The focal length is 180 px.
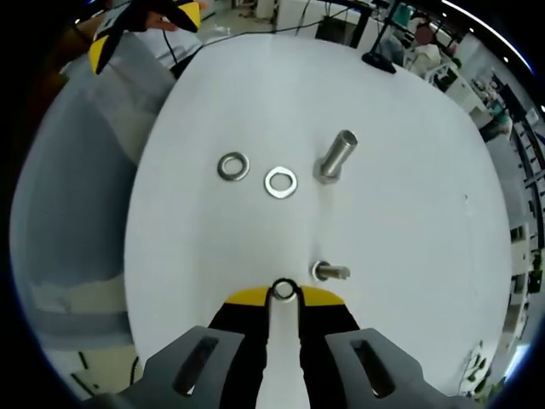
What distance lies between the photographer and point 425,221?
0.647 feet

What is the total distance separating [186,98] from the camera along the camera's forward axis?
0.731 ft

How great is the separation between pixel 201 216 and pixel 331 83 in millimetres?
303

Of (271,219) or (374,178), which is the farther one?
(374,178)

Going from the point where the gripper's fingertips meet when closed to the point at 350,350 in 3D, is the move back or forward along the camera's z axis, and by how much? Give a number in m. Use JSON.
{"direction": "back", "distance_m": 0.077}

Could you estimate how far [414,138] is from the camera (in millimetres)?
246

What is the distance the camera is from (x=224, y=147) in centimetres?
19.9

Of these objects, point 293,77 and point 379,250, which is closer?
point 379,250

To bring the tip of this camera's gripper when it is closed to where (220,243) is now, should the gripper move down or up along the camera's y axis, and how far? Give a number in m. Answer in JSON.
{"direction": "up", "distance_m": 0.028}

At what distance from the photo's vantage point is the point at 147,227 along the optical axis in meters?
0.16

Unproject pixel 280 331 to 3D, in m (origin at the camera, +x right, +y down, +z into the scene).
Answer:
(0.002, 0.120, 0.147)

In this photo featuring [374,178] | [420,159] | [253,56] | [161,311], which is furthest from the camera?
[253,56]

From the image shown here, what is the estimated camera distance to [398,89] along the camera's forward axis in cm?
29.7

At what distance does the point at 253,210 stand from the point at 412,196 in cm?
21.9

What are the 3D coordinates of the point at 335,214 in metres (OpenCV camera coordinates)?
(0.060, 0.006, 0.186)

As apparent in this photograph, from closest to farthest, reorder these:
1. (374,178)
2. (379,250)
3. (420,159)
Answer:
1. (379,250)
2. (374,178)
3. (420,159)

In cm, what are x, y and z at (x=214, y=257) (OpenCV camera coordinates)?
(-6.3, 4.8, 16.3)

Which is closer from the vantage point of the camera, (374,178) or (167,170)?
(167,170)

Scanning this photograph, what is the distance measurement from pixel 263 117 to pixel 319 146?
83 millimetres

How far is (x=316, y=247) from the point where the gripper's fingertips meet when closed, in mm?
64

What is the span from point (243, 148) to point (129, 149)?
174 millimetres

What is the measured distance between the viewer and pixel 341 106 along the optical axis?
241mm

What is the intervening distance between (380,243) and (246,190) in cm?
16.1

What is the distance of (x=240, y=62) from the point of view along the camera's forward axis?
0.26m

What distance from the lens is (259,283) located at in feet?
0.53

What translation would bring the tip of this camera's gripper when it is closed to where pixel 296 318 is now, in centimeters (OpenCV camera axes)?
(1.4, 4.5, 2.7)

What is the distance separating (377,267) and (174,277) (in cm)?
21.9
